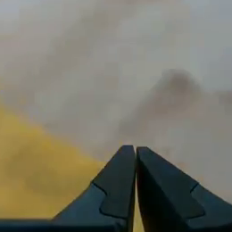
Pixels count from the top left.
1. the depth at the point at x=79, y=122?
22.0 cm
2. the depth at the point at x=223, y=166?
24.2 cm
3. the depth at the point at x=188, y=159?
23.7 cm
4. the depth at the point at x=143, y=106?
23.4 cm
5. the depth at the point at x=168, y=159?
23.3 cm
6. the depth at the point at x=71, y=22?
22.9 cm
7. how far apart the point at x=122, y=124 and the point at x=168, y=159
4.6 cm
